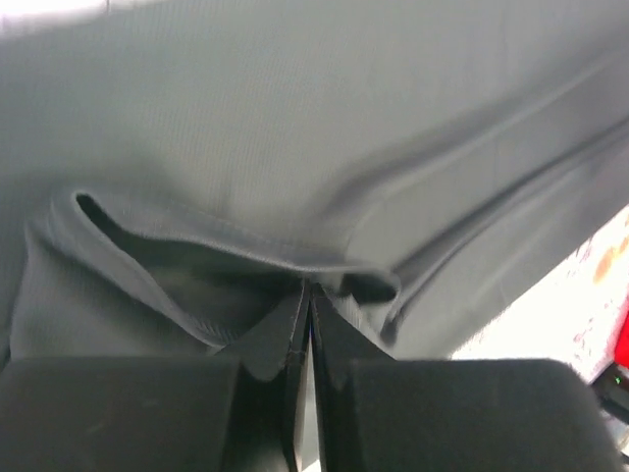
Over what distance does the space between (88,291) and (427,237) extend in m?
0.16

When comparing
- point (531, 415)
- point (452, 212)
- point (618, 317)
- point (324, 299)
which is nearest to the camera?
point (531, 415)

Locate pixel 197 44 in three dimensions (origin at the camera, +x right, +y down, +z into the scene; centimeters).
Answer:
(-3.5, -5.7, 11.8)

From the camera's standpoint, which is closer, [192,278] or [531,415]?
[531,415]

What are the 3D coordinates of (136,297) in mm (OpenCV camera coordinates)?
(-58, 20, 128)

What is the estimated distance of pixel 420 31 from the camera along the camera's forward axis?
165mm

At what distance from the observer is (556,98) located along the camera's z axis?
24.3 centimetres

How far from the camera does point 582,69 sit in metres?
0.25

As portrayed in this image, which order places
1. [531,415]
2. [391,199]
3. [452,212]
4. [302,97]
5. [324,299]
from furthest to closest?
[452,212] > [391,199] > [302,97] > [324,299] > [531,415]

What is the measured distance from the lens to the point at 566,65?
0.24 meters

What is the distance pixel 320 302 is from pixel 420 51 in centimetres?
11.8

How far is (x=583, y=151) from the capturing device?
0.29 metres

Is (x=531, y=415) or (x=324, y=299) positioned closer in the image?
(x=531, y=415)

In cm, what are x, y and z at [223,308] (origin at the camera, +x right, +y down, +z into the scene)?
(-3.4, 2.7, 14.9)

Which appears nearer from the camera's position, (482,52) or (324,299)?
(324,299)

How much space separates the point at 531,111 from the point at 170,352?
0.23m

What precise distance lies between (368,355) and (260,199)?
3.34 inches

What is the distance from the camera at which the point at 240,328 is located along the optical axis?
15.2cm

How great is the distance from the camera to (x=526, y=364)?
33 mm

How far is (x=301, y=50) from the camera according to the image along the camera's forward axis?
0.14m

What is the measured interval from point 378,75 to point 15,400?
0.521 ft

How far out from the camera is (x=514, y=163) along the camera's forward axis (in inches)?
9.50

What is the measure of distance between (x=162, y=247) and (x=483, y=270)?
20.7cm
